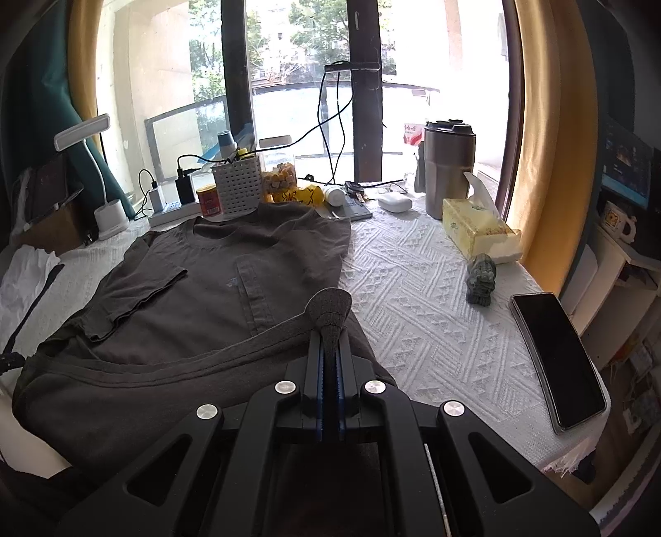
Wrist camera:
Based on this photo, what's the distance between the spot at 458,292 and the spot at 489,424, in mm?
154 mm
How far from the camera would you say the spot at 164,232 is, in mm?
465 mm
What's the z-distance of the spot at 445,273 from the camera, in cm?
28.8 cm
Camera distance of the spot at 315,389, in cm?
7.3 cm
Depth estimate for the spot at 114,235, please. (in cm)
49.9 cm
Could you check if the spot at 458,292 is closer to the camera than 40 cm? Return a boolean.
True
